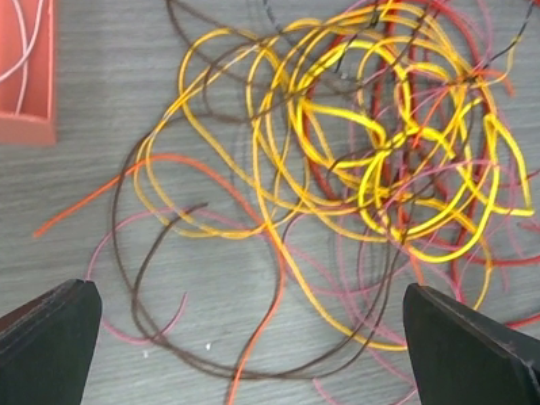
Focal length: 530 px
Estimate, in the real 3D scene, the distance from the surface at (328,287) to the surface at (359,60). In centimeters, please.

About 14.0 cm.

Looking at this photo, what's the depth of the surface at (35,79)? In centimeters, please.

About 27.3 cm.

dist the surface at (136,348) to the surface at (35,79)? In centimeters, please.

About 15.0 cm.

